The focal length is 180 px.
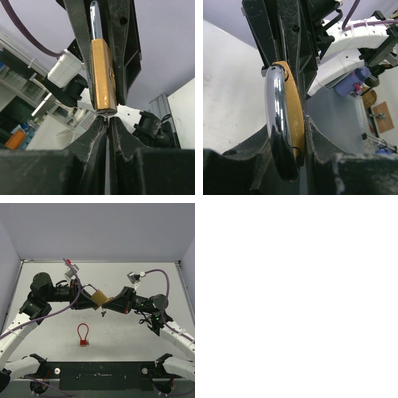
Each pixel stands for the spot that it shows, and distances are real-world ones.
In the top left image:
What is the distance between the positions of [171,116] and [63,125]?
260.0 centimetres

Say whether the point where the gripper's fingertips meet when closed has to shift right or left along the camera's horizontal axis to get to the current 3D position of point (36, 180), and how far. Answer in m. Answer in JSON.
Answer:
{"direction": "left", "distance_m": 0.020}

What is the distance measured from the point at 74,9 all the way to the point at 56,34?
23.06 inches

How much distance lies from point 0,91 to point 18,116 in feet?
1.64

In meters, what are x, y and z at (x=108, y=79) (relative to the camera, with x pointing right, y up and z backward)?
(0.008, 0.013, -0.124)

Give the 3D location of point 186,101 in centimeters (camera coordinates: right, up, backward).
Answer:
(33.6, -1.4, -63.9)

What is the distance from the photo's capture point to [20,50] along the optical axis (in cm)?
77.2

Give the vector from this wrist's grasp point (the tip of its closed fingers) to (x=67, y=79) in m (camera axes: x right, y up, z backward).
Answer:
(-0.088, 0.067, -0.324)

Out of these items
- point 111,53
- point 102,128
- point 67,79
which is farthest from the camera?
point 67,79

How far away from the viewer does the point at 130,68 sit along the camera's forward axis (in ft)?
0.69

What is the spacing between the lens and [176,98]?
0.70 meters

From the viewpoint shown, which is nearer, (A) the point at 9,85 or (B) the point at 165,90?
(B) the point at 165,90

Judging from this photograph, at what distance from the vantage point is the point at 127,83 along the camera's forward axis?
0.19 metres

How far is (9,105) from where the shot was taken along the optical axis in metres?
3.07

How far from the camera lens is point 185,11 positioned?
1.962ft

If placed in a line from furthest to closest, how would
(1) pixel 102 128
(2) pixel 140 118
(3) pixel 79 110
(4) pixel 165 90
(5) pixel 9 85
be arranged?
(5) pixel 9 85
(3) pixel 79 110
(4) pixel 165 90
(2) pixel 140 118
(1) pixel 102 128

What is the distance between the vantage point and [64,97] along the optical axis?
0.54 meters

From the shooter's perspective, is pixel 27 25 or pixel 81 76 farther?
pixel 27 25

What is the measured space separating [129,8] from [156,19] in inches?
21.23

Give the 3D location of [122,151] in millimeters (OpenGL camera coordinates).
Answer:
(11, -23, -74)

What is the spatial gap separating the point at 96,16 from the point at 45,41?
0.66 metres

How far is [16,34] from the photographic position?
75.6cm

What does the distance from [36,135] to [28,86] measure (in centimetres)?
85.1

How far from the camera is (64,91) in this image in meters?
0.52

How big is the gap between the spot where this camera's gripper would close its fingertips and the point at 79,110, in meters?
1.44

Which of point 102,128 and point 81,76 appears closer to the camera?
point 102,128

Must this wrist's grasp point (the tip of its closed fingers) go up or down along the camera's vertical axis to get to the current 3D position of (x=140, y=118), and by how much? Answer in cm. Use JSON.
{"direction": "down", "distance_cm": 4.6}
